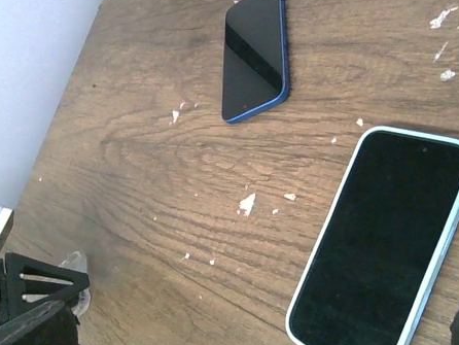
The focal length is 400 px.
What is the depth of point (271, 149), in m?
0.34
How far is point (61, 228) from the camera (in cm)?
53.6
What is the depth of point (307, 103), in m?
0.33
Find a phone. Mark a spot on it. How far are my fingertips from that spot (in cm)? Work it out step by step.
Where the fingertips would meet: at (264, 327), depth ≈ 9.5 cm
Phone: at (365, 284), depth ≈ 23.7 cm
Forward = object depth − fingertip depth = 23.7 − 9.5 = 14.2 cm
Right of the fingertips ≈ 6.3 cm
Down from the fingertips ≈ 2.6 cm
Distance = √(forward² + right² + down²) = √(14.2² + 6.3² + 2.6²) = 15.8 cm
